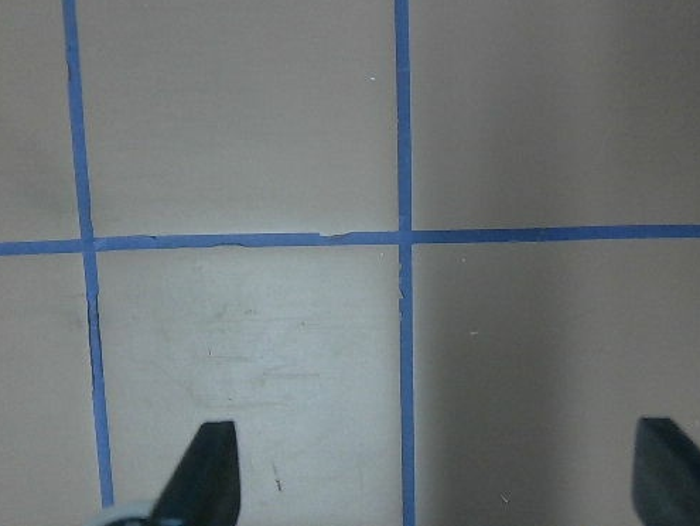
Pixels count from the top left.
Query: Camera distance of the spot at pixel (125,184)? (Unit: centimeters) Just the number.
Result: 51
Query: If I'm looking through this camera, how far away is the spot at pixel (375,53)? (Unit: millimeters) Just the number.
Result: 483
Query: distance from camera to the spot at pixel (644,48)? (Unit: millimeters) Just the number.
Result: 465
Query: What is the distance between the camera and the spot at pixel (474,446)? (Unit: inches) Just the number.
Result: 20
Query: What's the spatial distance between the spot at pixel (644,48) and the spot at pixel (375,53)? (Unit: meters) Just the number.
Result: 0.19
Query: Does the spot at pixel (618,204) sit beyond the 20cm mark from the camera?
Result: Yes.
